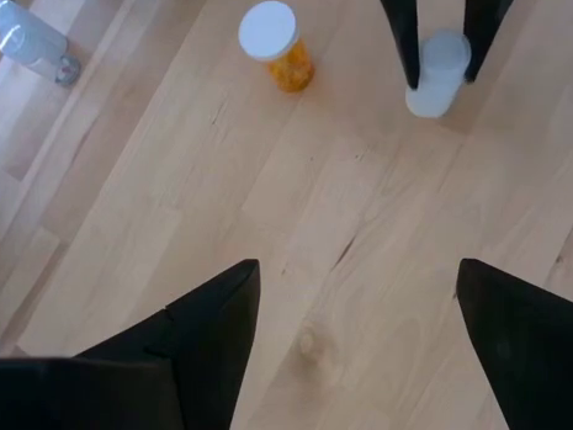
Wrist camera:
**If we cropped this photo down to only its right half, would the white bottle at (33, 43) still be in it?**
no

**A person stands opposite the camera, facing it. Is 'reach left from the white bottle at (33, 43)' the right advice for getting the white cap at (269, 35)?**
yes

